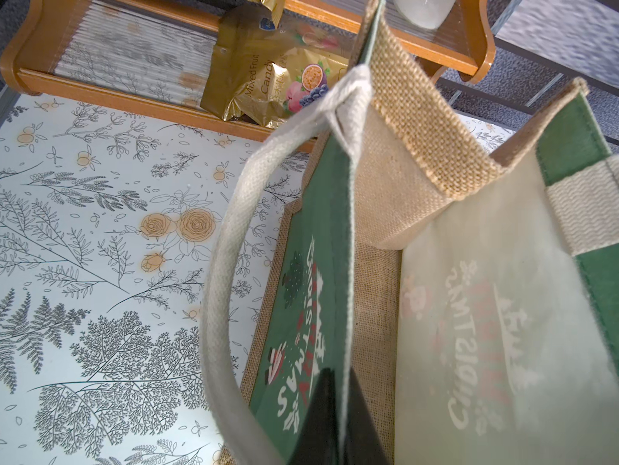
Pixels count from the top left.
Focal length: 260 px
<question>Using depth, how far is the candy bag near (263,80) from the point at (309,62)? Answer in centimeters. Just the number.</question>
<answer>6.9</answer>
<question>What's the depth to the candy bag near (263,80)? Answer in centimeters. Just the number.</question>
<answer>32.6</answer>
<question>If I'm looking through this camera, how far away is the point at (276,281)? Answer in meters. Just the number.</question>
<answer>0.290</answer>
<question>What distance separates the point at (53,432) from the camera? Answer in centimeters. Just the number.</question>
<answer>23.5</answer>
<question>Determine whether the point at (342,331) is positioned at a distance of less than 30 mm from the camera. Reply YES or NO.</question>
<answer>NO</answer>
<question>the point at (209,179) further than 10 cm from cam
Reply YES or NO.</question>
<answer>YES</answer>
